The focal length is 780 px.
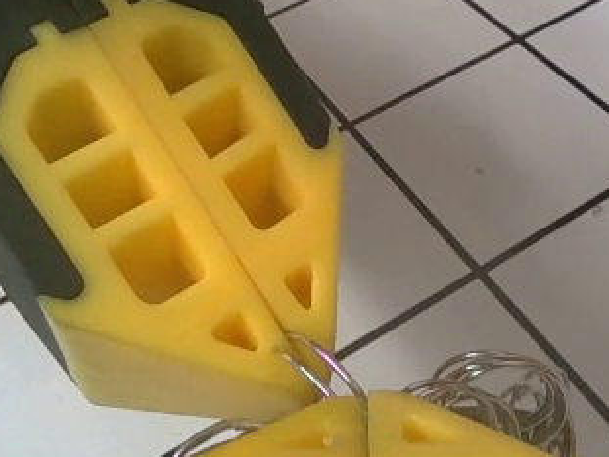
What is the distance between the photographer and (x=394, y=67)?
37.7 cm

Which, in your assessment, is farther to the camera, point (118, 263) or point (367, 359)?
point (367, 359)

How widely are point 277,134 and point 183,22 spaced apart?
0.023 meters

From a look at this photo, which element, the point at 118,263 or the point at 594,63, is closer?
the point at 118,263

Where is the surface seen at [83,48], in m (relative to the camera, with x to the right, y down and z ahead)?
(-0.033, -0.027, 0.115)

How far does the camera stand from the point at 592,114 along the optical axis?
0.338m

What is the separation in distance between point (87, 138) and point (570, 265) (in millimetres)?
221

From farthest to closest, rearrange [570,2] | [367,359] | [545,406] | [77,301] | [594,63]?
[570,2], [594,63], [367,359], [545,406], [77,301]

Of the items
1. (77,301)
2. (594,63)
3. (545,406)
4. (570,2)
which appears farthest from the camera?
(570,2)

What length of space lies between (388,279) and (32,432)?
140 millimetres

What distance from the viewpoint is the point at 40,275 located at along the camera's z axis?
0.104 metres

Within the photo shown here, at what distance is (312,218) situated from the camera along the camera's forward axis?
0.384ft

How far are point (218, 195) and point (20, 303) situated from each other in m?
0.033

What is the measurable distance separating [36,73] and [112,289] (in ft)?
0.110

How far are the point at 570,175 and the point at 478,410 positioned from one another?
12.1 centimetres

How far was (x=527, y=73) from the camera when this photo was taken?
36.1 cm

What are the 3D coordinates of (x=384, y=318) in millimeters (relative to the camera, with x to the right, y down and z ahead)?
(30, 33, 293)

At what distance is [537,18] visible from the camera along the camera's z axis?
1.259 ft

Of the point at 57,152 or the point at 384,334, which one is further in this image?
the point at 384,334

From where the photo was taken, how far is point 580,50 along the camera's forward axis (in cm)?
36.4

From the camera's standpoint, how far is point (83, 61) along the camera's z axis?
11.4 centimetres

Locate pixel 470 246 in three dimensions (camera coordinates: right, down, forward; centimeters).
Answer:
(6.6, 0.7, 30.6)

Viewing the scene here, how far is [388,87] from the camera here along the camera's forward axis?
0.370m
